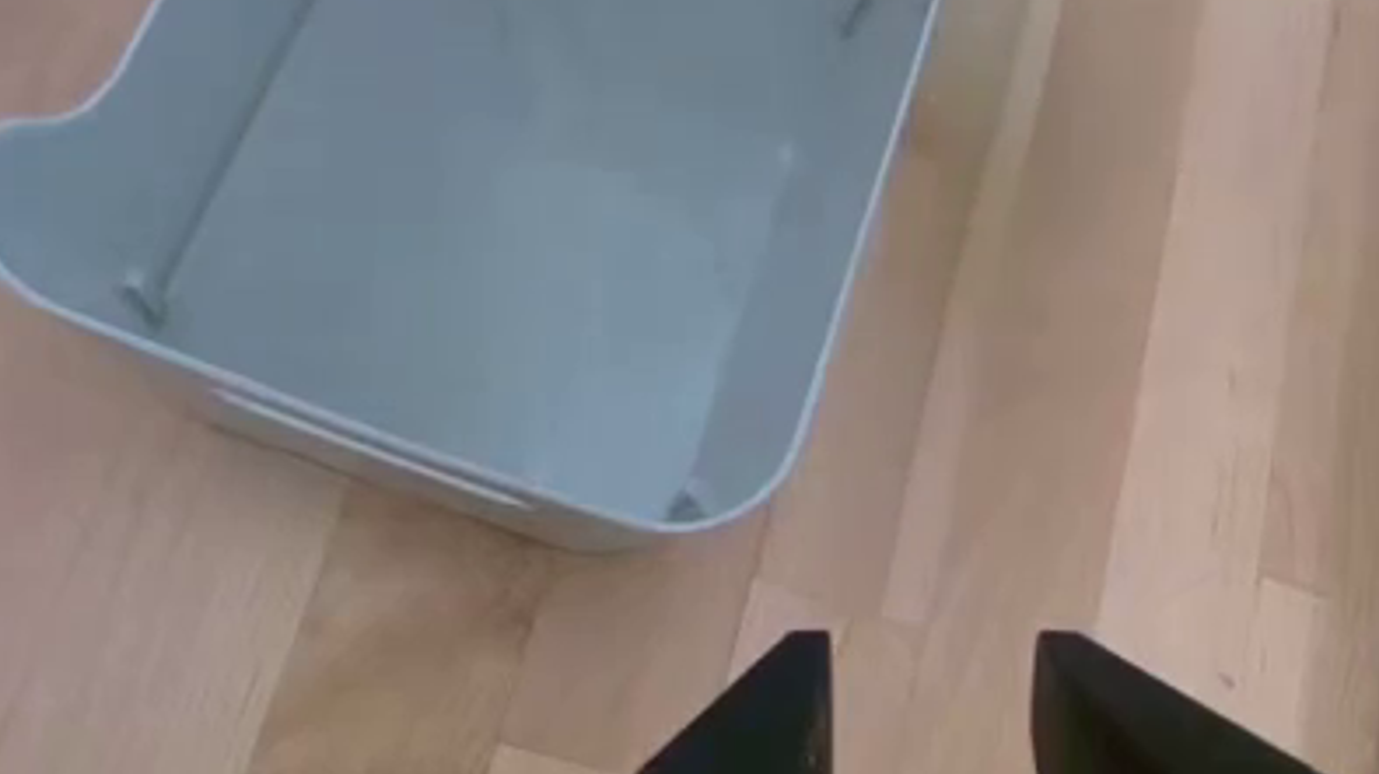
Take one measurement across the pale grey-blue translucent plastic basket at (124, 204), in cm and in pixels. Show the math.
True span: about 13.9 cm
Edges: (144, 20), (866, 246)
Span in pixels = sqrt((866 - 144)^2 + (246 - 20)^2) = 757 px
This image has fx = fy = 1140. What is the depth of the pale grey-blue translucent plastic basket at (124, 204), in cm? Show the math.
Depth = focal length * true span / span in pixels = 1140 * 13.9 / 757 = 20.9 cm
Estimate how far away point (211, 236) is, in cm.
25.4
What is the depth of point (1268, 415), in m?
0.333
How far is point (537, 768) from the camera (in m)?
0.253
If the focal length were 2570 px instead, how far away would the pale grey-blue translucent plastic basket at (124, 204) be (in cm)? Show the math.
Depth = focal length * true span / span in pixels = 2570 * 13.9 / 757 = 47.2 cm
